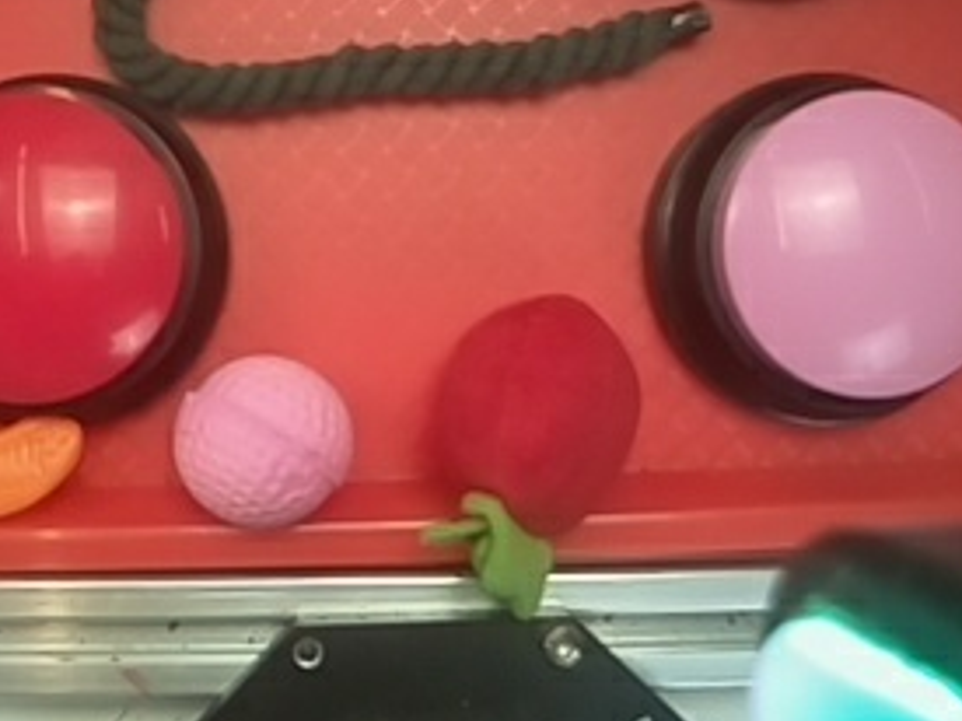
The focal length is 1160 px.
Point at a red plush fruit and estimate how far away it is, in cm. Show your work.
Position in the image: (533, 428)
Edge pixels: (452, 543), (597, 316)
Size in pixels = sqrt((597 - 452)**2 + (543 - 316)**2) = 269 px
Physical size ~ 6.1 cm
Distance from the camera = focal length * physical size / size in pixels = 1160 * 6.1 / 269 = 26.3 cm
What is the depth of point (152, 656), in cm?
28.5
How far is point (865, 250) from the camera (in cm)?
26.0
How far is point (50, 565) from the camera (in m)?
0.281
